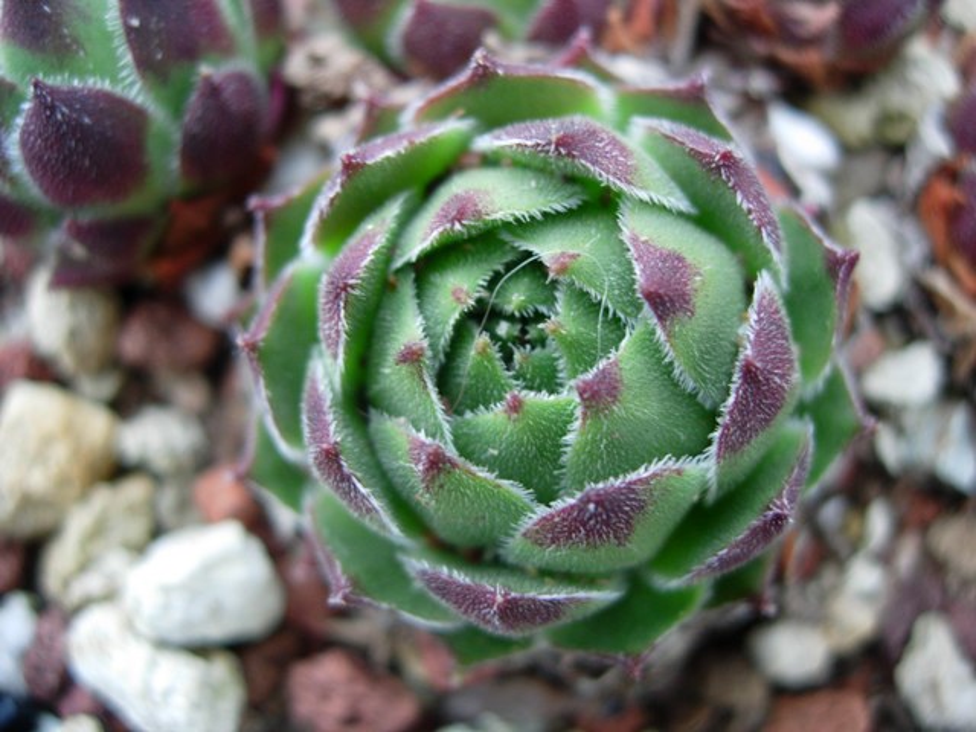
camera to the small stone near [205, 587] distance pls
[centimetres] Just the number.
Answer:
14.6
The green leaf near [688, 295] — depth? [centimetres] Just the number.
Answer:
12.0
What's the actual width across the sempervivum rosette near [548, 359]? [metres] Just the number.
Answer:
0.049
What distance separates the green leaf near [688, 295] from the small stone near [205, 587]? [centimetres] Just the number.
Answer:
5.6
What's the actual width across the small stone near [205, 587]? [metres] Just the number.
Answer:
0.015
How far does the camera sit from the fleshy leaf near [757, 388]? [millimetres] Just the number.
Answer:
119
